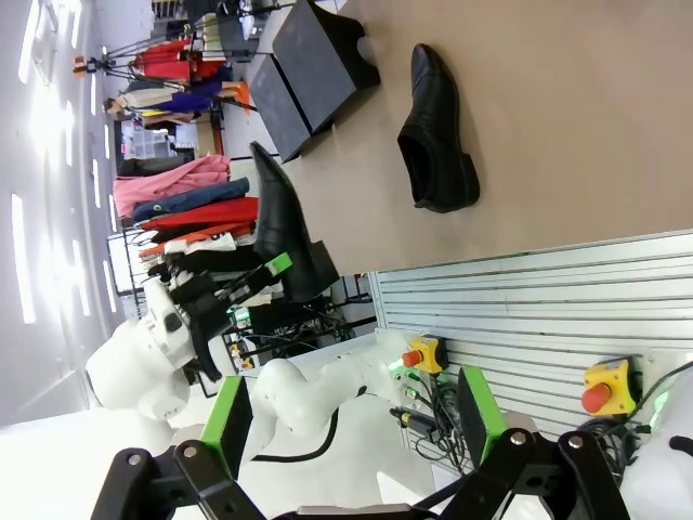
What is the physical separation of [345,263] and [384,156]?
0.336 meters

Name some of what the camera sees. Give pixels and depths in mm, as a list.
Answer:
- stand (315, 55): 726 mm

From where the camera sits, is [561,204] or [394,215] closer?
[561,204]

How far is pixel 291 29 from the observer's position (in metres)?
0.744

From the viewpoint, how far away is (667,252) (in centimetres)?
42.0

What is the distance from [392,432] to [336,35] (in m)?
1.357

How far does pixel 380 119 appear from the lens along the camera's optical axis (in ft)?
2.425

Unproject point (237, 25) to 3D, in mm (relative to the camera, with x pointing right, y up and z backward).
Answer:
(-1076, 2386, -3301)

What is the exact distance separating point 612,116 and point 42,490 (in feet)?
5.383

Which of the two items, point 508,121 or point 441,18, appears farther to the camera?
point 441,18

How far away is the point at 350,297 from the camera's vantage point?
290.2cm

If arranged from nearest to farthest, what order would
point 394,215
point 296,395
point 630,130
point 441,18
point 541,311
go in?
point 630,130, point 441,18, point 541,311, point 394,215, point 296,395

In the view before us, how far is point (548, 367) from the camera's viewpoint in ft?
2.162

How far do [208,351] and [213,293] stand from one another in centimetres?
8.2

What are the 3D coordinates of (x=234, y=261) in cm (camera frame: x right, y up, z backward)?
(-60.0, 2.4, -206.0)

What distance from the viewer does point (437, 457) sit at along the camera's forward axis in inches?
40.52

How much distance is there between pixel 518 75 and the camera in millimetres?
443

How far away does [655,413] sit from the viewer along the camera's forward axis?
1.402 ft
